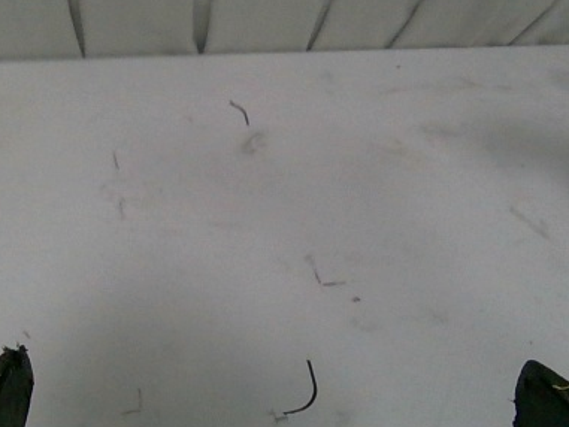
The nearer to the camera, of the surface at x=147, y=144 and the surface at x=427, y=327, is the surface at x=427, y=327.
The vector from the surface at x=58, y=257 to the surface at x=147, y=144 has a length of 13.4 centimetres.
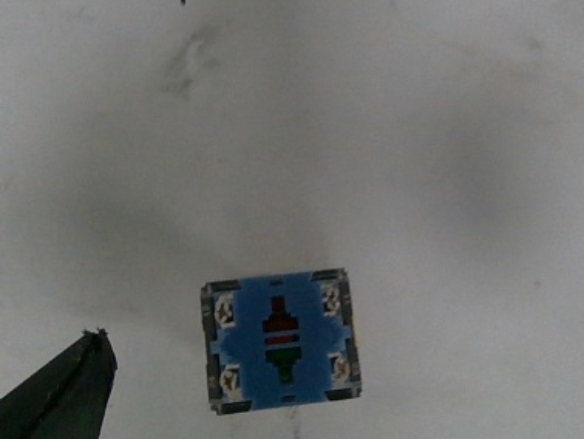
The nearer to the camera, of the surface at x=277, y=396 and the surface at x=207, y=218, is the surface at x=277, y=396.
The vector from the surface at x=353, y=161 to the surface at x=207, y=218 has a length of 5.6 centimetres.
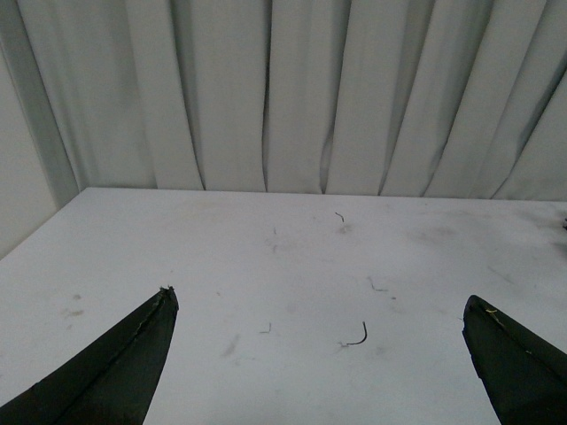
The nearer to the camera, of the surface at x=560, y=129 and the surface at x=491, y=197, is the surface at x=560, y=129.
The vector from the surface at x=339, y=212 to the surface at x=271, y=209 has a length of 12.6 centimetres.
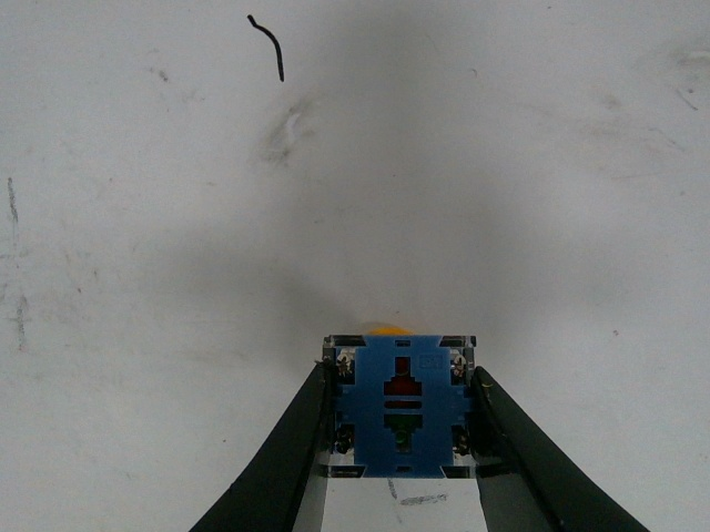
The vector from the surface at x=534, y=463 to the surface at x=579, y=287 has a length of 11.4 centimetres.
